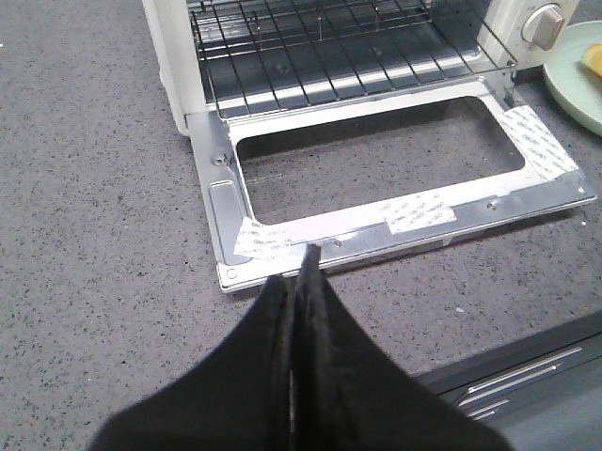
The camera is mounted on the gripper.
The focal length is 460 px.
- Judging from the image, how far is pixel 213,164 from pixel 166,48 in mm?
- Around 87 millimetres.
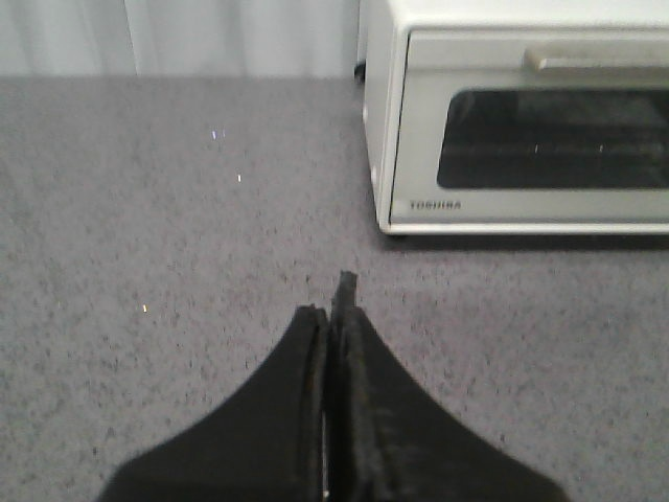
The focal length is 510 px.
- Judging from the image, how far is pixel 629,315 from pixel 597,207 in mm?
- Around 85 millimetres.
